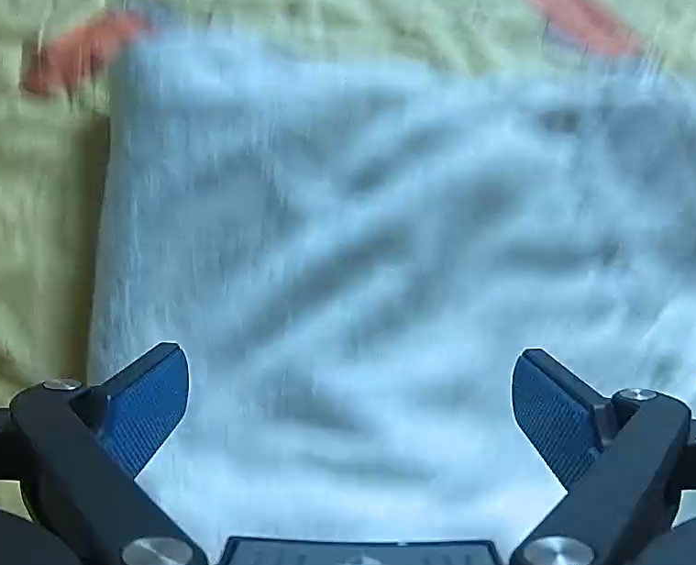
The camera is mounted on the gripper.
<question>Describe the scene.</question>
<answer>A pale bluish, wrinkled piece of fabric lies on a yellowish-green cloth surface that has some reddish patches. The two open jaws of a black gripper reach in from the bottom corners. The picture is somewhat blurry.</answer>
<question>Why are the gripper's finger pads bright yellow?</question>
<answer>They aren't; they're blue.</answer>
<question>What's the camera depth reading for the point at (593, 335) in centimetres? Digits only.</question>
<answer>22</answer>
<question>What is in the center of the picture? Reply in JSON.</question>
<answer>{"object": "pale wrinkled fabric"}</answer>
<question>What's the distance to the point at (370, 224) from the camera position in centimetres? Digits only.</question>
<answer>23</answer>
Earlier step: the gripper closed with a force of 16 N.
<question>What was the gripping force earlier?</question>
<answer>16 N</answer>
